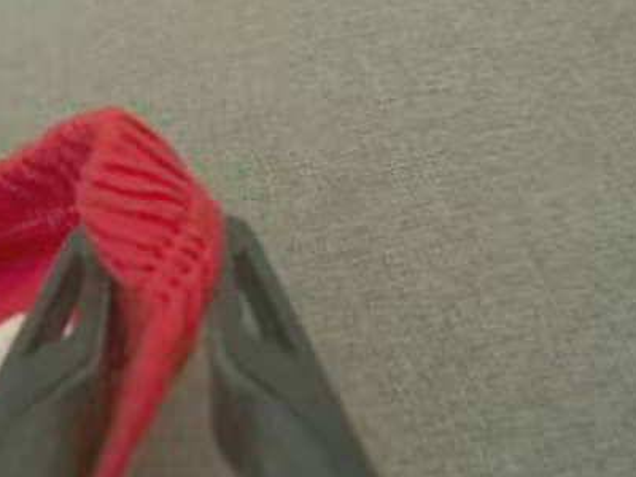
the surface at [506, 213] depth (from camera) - 171 mm.
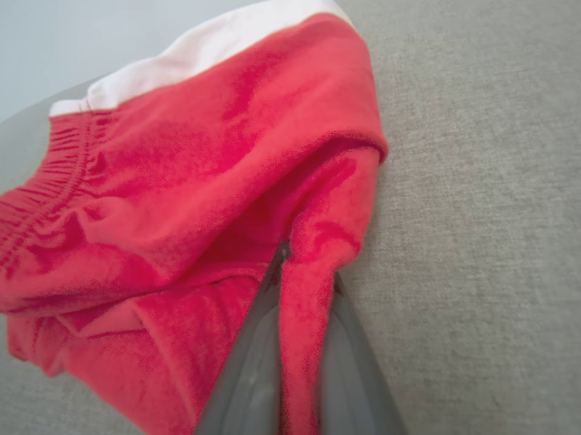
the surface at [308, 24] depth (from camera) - 126 mm.
